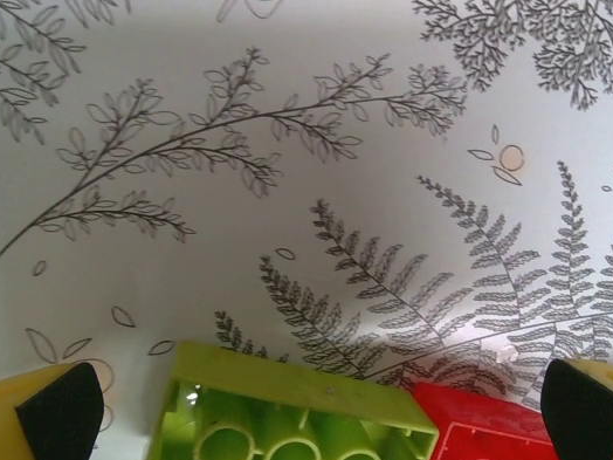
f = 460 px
The upturned lime brick at x=297, y=450 — depth? Roughly is fine. -> 11 cm
Give me the depth of the spot at x=407, y=222. Roughly is fine. -> 12 cm
Distance of the spot at x=239, y=90 from the lens? Roughly is fine. -> 11 cm
Guess how far the red brick at x=483, y=454 is from the lens. Roughly is fine. -> 12 cm
How far off is the spot at x=14, y=117 from whoever took this picture? Roughly is fine. -> 10 cm
Which is nearest the camera out of the spot at x=594, y=172 and the spot at x=9, y=224? -> the spot at x=9, y=224
